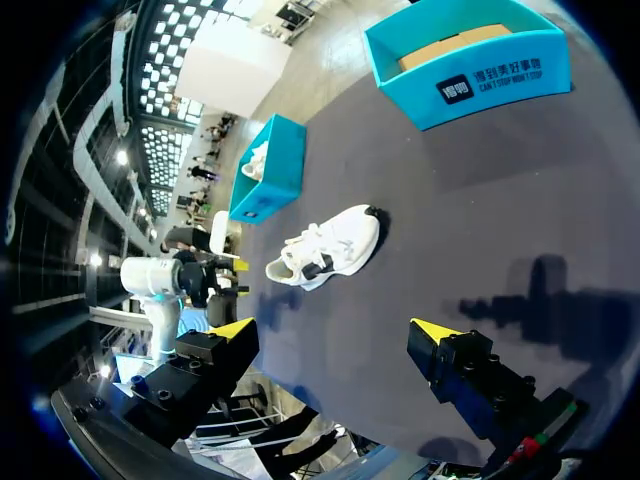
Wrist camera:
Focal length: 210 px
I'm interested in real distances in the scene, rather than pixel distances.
How far is the spot at x=276, y=309 away from the spot at x=440, y=200? A rough figure will do. 591 mm
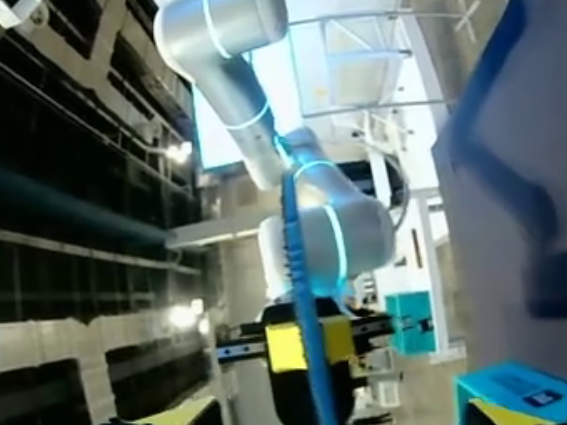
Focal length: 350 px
How far is the spot at x=396, y=2 away from the spot at x=114, y=260? A rough figure will do. 5653 mm
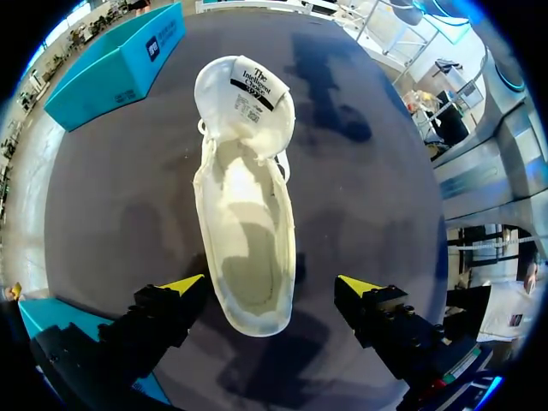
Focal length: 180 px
How far is the spot at x=120, y=208 away from the spot at x=398, y=216? A rough figure will do. 454 mm
